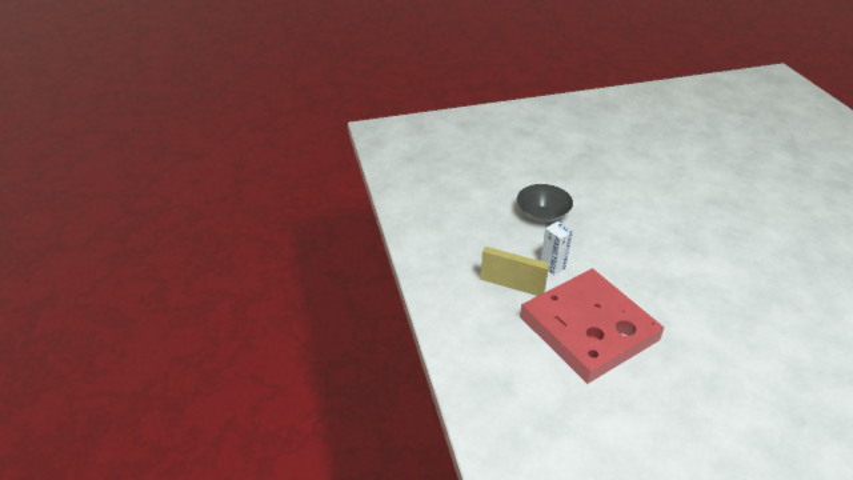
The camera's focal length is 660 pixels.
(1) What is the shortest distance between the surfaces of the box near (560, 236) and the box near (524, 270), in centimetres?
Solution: 4.0
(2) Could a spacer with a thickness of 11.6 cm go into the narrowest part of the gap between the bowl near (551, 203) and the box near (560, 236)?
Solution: nope
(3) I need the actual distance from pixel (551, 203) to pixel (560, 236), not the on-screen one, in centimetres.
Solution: 18.4
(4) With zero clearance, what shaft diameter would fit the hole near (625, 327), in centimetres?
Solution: 2.8
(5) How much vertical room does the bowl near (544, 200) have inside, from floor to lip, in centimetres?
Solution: 3.0
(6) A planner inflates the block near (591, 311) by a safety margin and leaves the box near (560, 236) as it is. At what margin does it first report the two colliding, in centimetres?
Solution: 3.8
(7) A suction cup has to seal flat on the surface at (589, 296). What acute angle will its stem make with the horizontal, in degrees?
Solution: 90
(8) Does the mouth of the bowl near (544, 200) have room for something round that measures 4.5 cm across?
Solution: yep
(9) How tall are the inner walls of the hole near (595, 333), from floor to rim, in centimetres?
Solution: 2.0
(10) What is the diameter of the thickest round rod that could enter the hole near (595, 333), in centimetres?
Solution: 2.5
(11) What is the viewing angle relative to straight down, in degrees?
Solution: 49
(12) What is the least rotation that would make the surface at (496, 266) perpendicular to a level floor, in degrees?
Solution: 0
